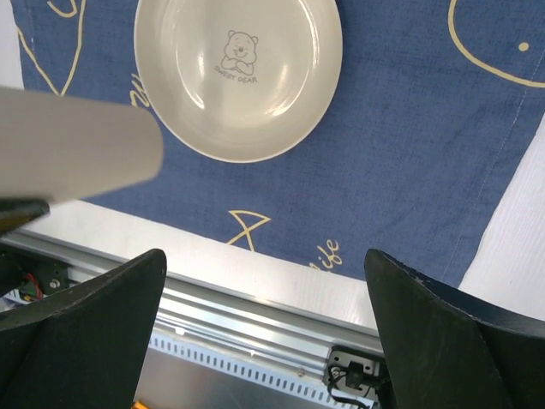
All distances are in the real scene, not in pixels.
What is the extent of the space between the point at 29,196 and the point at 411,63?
1.005 ft

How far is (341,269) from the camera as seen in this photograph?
38.6 centimetres

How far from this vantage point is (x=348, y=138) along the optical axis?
0.330 metres

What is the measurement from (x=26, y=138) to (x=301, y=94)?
0.728 feet

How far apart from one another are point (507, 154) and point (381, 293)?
25.5 centimetres

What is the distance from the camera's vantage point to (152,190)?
1.346 feet

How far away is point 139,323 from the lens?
4.63 inches

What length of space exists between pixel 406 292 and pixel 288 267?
30.9cm

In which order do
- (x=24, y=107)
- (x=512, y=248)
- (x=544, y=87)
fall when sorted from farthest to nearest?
(x=512, y=248), (x=544, y=87), (x=24, y=107)

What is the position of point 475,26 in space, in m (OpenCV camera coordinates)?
(0.164, -0.144, 0.270)

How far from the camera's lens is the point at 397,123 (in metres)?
0.313

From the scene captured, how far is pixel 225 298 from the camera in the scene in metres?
0.455

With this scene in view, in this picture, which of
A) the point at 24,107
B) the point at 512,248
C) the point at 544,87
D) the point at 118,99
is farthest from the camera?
the point at 118,99

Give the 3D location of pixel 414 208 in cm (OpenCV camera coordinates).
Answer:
(14.4, 0.4, 34.0)

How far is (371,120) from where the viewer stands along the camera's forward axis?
318 mm

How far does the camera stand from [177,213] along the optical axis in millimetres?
414

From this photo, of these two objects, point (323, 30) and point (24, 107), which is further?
point (323, 30)

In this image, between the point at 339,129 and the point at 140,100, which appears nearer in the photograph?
the point at 339,129

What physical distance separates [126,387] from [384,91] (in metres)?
0.296

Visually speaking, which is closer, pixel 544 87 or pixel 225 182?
pixel 544 87

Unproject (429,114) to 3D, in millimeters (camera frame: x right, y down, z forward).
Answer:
(142, -81, 302)

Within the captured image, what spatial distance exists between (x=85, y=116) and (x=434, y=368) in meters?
0.238

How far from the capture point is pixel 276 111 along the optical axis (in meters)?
0.333
